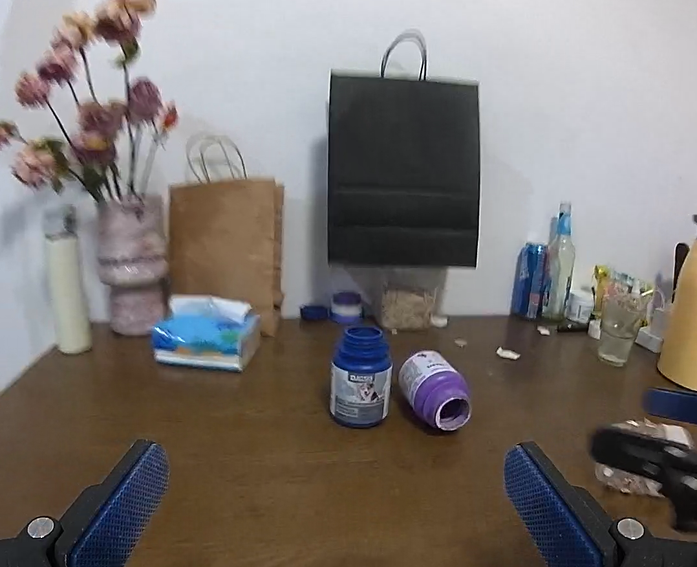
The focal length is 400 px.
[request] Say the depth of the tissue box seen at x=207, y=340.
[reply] About 49.4 cm
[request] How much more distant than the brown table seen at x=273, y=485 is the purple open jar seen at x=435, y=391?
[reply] About 7.7 cm
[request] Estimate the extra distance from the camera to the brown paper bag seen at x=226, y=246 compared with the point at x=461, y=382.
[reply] About 25.7 cm
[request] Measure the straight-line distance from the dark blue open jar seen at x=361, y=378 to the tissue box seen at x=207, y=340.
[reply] About 23.0 cm
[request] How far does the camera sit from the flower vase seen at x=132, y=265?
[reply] About 58.0 cm
